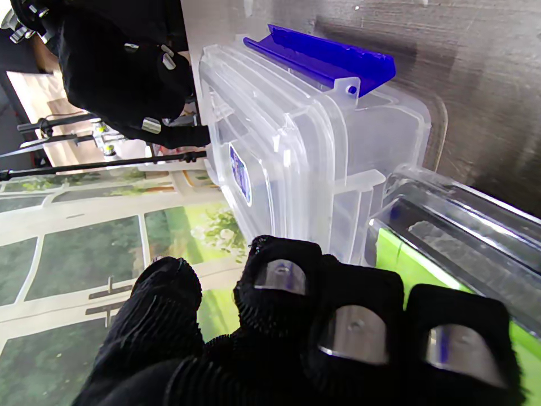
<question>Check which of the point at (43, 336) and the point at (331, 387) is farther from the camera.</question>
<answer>the point at (43, 336)</answer>
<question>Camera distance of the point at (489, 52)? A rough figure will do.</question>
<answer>5 in</answer>
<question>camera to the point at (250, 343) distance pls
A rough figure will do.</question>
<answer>3 in</answer>
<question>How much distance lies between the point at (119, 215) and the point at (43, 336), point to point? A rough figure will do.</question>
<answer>13 in</answer>
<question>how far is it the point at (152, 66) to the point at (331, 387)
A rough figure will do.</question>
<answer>11 in</answer>
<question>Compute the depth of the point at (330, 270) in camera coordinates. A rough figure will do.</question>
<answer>4 in</answer>
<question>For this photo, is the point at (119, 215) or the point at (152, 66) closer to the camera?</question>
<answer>the point at (152, 66)</answer>
